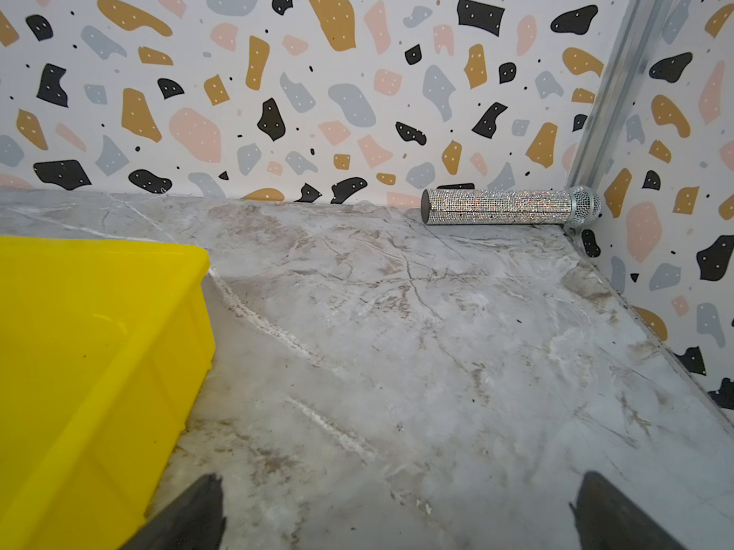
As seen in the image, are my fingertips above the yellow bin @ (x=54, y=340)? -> No
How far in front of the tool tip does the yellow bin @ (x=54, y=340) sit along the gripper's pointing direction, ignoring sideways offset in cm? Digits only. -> 14.0
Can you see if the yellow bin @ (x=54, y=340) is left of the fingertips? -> Yes
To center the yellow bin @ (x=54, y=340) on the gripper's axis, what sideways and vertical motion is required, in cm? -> 23.0 left; 5.4 down
